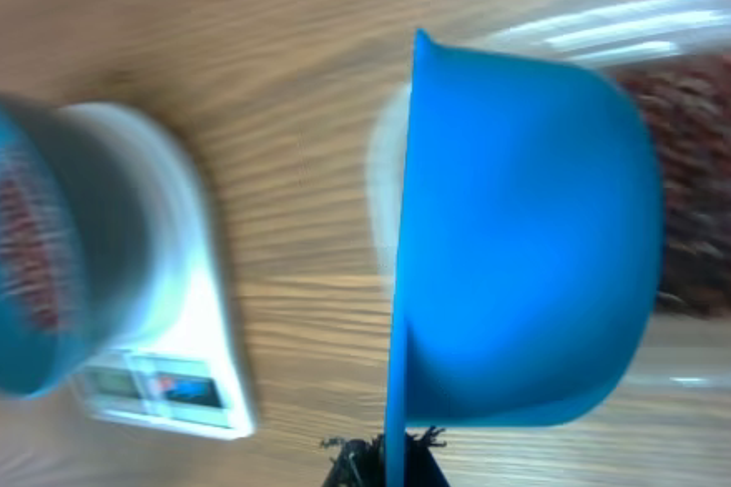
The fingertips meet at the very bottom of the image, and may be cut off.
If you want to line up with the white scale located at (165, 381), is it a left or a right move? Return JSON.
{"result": "left"}

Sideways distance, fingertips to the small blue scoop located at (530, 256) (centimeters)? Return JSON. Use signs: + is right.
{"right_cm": 2.4}

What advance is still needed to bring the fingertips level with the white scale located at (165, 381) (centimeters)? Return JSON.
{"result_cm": 22.8}

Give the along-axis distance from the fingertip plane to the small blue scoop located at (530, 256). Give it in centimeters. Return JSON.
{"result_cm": 1.9}

